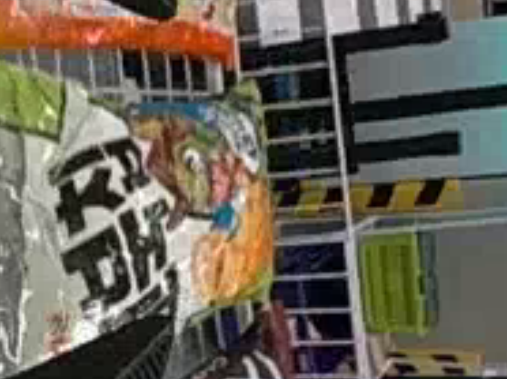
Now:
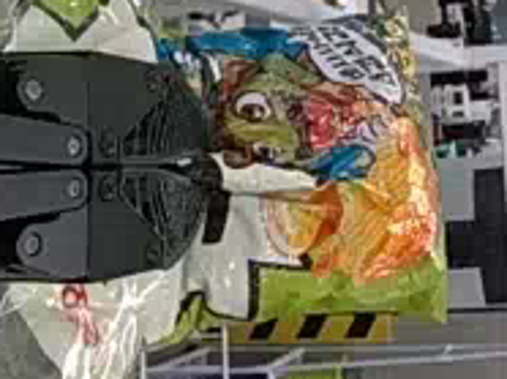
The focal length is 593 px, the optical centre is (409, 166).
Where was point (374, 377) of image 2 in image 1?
[447, 241]
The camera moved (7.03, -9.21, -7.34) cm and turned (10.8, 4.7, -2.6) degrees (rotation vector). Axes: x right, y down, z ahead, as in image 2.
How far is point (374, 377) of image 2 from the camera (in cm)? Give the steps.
Match in image 1: (447, 241)
Lens distortion: small
Corrected for the turn = (447, 241) rotated by (-10.8, -4.7, 2.6) degrees = (393, 359)
Shift in x = 393 - 374 = 19 px
Pixels from centre = 393 - 409 = -16 px
Depth = (focal length · move right - pixels from centre · move ahead) / shift = (593 · 7.03 - (-16) · (-7.34)) / 19 = (4168.79 - 117.44) / 19 = 4051.35 / 19 = 213.2 cm
